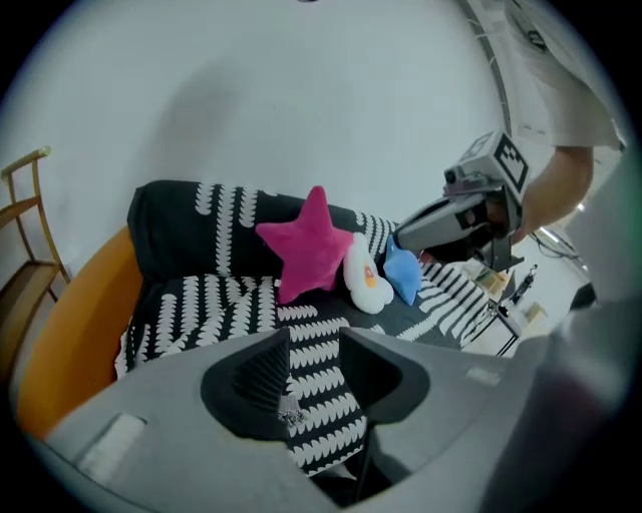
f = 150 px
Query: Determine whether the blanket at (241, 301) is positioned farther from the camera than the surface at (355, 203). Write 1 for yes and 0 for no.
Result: 0
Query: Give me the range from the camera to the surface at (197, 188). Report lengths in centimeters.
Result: Roughly 35.8 cm
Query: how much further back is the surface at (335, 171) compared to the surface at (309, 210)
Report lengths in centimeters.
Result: Roughly 14.5 cm
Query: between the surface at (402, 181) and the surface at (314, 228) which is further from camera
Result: The surface at (402, 181)
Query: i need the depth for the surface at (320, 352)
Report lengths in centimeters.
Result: Roughly 34.5 cm
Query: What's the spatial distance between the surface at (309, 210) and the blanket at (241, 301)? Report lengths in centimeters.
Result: Roughly 32.0 cm
